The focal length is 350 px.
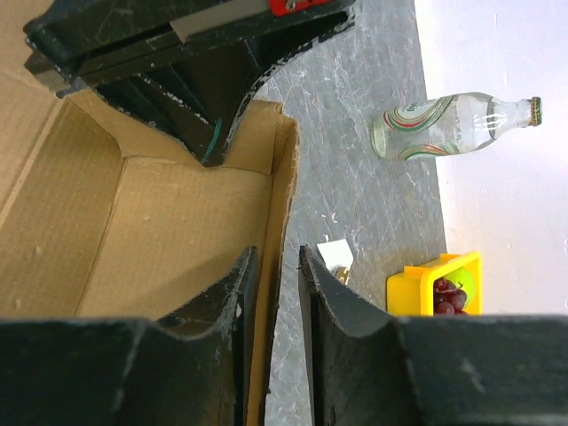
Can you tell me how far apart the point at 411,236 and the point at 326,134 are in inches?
9.73

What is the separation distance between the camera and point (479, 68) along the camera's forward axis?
538 mm

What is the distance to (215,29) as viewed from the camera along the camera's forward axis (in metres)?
0.094

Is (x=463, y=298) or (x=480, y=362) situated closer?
(x=480, y=362)

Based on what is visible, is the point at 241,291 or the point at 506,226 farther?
the point at 506,226

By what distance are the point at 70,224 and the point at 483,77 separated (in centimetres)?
60.2

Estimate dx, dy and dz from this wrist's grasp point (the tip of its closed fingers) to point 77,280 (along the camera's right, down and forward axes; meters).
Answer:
(-0.098, 0.015, 0.019)

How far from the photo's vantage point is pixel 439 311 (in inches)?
17.79

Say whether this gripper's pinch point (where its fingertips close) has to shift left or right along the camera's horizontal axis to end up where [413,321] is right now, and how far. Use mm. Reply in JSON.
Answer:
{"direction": "right", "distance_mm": 16}

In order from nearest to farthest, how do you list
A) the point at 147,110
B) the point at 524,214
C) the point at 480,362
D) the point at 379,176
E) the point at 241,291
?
1. the point at 480,362
2. the point at 241,291
3. the point at 147,110
4. the point at 379,176
5. the point at 524,214

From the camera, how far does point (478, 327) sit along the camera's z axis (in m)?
0.033

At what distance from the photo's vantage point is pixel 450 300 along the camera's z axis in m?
0.459

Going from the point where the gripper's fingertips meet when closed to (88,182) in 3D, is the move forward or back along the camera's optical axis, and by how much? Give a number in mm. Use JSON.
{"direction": "forward", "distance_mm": 23}

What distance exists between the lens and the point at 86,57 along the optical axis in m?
0.110

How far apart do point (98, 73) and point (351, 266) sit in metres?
0.326

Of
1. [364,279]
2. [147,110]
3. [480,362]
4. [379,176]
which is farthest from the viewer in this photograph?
[379,176]

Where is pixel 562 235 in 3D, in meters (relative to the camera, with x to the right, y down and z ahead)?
(0.447, 0.035, 0.548)

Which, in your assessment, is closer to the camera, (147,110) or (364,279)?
(147,110)

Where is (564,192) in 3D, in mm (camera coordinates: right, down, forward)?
(433, -33, 526)

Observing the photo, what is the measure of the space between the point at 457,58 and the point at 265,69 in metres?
0.557

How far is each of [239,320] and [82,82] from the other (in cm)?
10.5

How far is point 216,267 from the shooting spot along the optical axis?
0.181 metres

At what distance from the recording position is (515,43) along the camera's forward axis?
50.0 centimetres

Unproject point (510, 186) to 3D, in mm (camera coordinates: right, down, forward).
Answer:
(378, -44, 569)

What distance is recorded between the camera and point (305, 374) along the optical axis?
0.327 metres

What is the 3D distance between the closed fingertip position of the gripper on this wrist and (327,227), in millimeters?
212

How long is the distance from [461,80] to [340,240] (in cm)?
38.3
